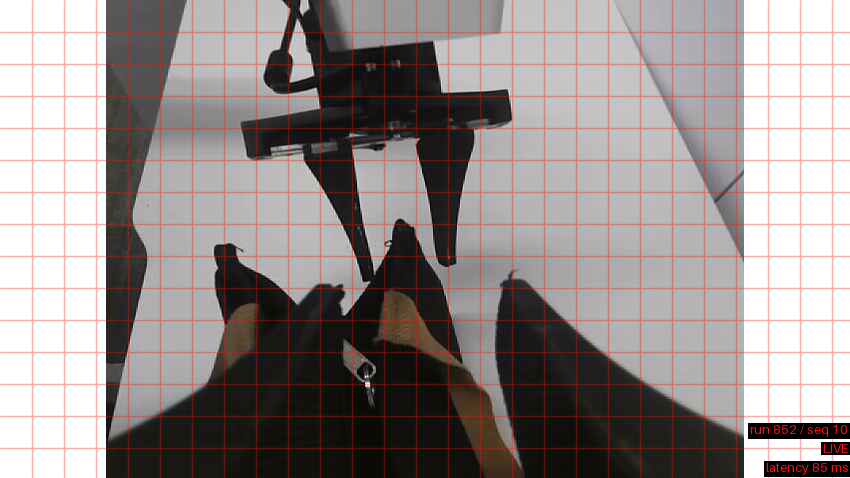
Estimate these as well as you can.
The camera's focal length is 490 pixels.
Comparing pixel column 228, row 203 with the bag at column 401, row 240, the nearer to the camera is the bag at column 401, row 240.
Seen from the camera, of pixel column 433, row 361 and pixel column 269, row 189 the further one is pixel column 269, row 189.
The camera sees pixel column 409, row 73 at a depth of 253 mm.
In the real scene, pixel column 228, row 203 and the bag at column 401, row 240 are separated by 299 mm, point to point.
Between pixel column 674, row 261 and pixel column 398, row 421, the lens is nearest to pixel column 398, row 421.
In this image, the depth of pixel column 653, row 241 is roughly 474 mm.
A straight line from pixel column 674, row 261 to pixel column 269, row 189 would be 401 mm long.
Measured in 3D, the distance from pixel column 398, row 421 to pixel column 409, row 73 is 170 mm.
